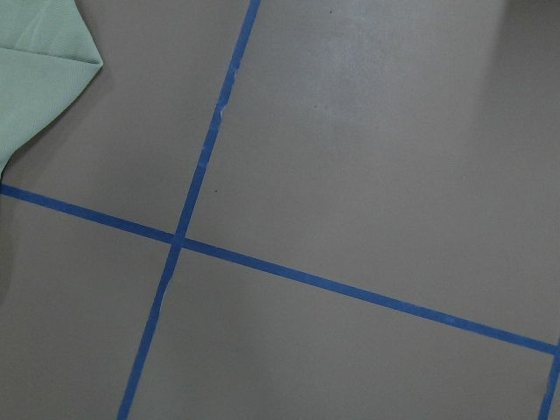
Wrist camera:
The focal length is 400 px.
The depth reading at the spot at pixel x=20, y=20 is 39.4cm.
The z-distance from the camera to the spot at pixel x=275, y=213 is 39.9cm.
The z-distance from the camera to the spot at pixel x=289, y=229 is 39.9cm.
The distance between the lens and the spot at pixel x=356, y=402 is 39.6cm.
